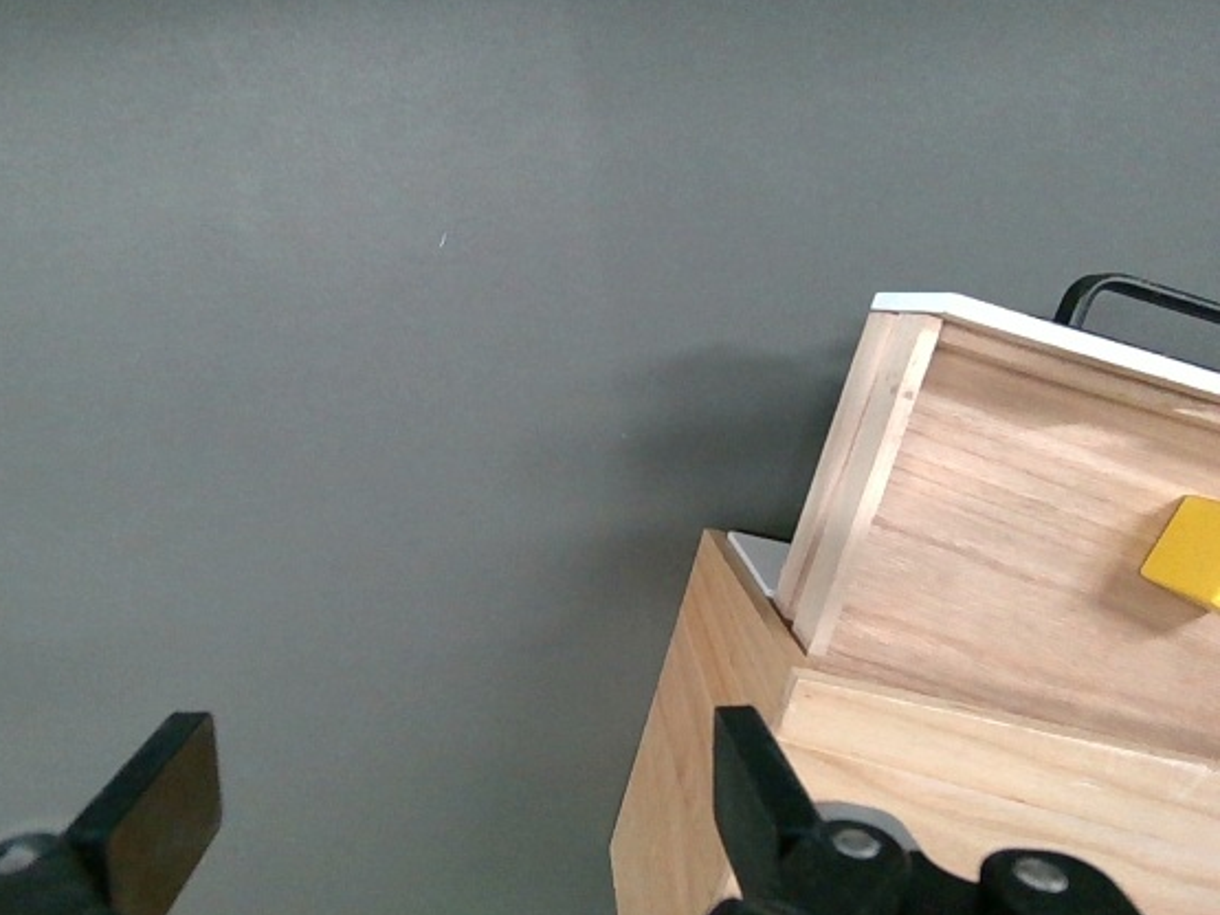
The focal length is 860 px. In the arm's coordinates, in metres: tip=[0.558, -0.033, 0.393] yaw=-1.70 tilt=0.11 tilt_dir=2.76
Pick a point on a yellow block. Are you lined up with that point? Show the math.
Yellow block: pixel (1183, 564)
Going straight down, the gripper lands at: (524, 420)
Error right in the picture ≈ 0.340 m
Error up in the picture ≈ -0.056 m
Picture right, in the arm's axes = (cos(yaw), sin(yaw)) = (cos(-1.70), sin(-1.70)) = (-0.129, -0.992)
Picture up, in the arm's axes = (-sin(yaw), cos(yaw)) = (0.992, -0.129)
Move = error right × picture right + error up × picture up = 0.340 × (-0.129, -0.992) + (-0.056) × (0.992, -0.129) = (-0.099, -0.330) m
Target = tip + move = (0.558, -0.033) + (-0.099, -0.330) = (0.459, -0.363) m
Length of the move = √((-0.099)² + (-0.330)²) = 0.345 m
Lined up (within 0.02 m)? 0.345 ≥ 0.02, so no
